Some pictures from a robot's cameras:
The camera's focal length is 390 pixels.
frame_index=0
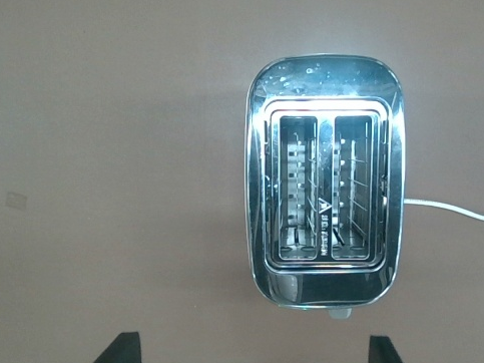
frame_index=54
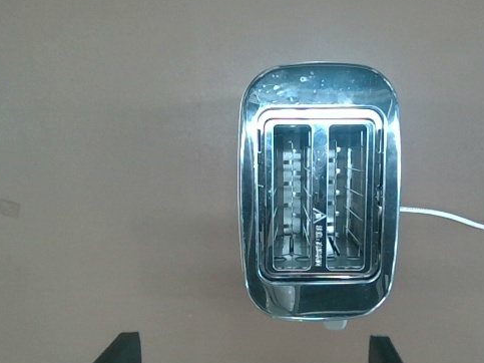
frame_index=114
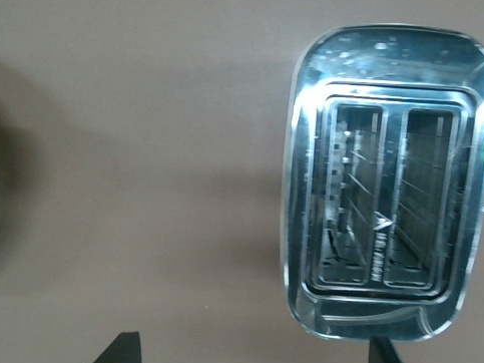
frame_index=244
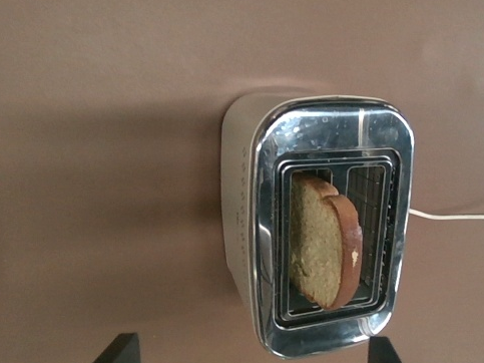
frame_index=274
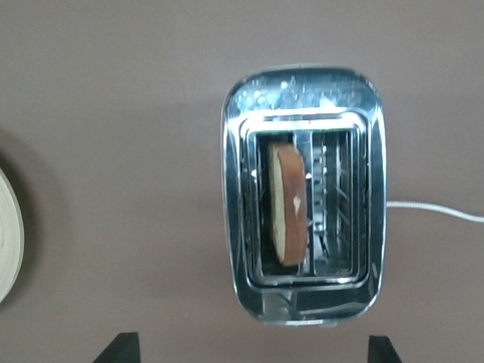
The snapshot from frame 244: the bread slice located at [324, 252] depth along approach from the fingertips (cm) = 15.7
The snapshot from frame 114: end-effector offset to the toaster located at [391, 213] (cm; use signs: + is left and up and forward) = -9.6, 3.6, 14.2
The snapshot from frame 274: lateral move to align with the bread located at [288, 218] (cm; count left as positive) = -1.6
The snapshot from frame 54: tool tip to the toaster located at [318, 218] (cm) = 22.1
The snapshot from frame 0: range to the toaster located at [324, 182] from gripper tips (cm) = 23.6
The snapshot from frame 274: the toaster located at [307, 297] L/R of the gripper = right
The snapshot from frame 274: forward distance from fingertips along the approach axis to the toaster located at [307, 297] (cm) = 21.6
